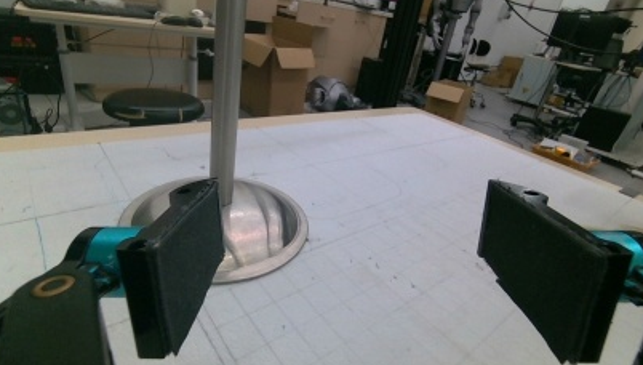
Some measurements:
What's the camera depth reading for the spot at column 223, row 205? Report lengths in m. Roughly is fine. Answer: 0.3 meters.
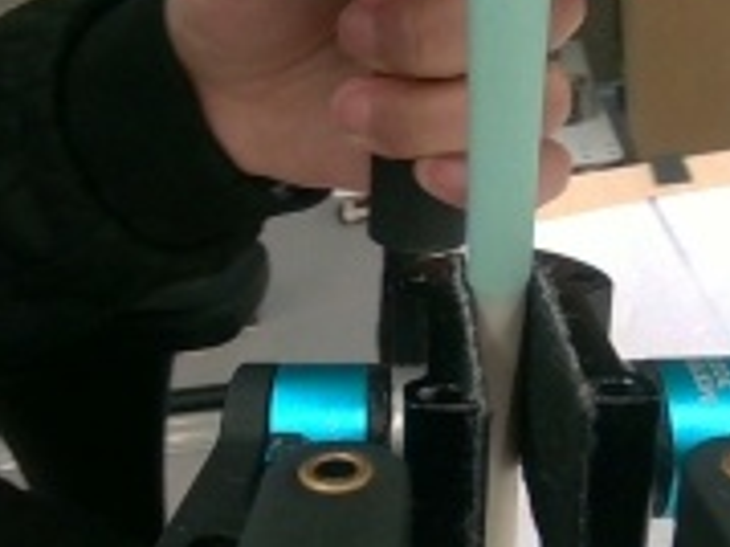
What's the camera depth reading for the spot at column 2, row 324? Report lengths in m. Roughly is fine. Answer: 0.3 meters.
